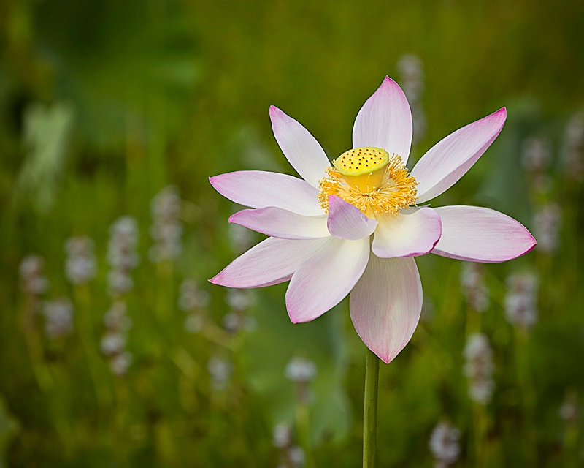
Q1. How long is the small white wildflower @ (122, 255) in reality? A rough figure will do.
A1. It's about 9 cm long.

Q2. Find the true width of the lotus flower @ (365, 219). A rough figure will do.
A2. My estimate is 19 cm.

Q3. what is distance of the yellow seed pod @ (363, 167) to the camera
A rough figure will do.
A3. Depth: 74 cm.

